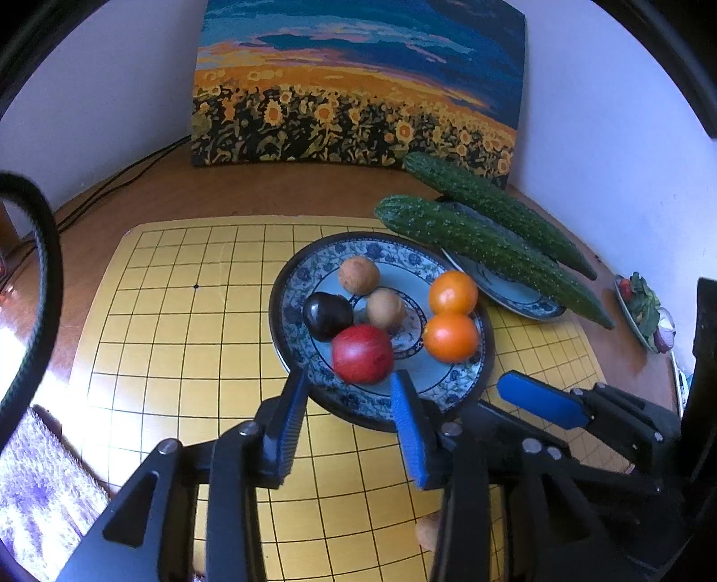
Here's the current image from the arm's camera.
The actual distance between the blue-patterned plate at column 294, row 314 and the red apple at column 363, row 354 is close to 54mm.
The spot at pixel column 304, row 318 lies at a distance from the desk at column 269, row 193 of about 172mm.
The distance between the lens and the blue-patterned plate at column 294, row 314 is 161mm.
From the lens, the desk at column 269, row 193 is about 254mm away.
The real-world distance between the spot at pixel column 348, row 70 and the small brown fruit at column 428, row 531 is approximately 422mm.
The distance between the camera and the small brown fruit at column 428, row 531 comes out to 90mm.
